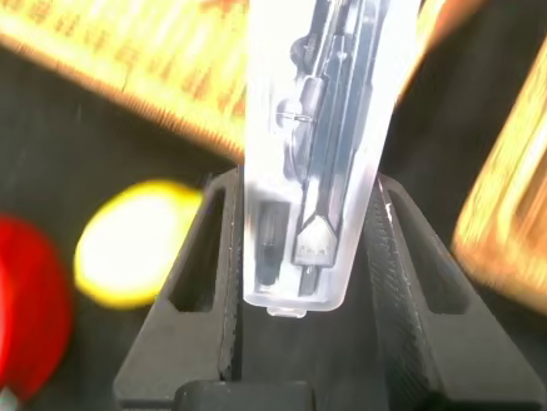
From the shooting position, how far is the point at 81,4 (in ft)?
1.007

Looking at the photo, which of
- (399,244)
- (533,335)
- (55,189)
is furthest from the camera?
(55,189)

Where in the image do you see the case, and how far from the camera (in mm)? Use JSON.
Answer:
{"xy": [327, 123], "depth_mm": 105}

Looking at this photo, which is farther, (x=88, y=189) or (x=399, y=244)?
(x=88, y=189)

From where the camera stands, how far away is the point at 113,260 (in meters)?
0.235

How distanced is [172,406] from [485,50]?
0.289 meters

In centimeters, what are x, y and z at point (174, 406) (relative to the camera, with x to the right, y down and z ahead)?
(-1.5, 3.1, 6.2)

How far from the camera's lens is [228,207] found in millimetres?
107

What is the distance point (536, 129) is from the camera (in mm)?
217

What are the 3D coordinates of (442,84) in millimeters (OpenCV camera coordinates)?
(113, -80, 269)

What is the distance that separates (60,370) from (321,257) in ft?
0.801

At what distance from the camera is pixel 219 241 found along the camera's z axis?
0.099 metres

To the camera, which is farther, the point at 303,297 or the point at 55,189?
the point at 55,189

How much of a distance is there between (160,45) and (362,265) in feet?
0.692

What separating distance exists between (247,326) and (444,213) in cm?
14.8

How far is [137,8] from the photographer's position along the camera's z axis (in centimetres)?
30.1

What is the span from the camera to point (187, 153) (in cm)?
29.1

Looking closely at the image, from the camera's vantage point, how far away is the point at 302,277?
0.135m
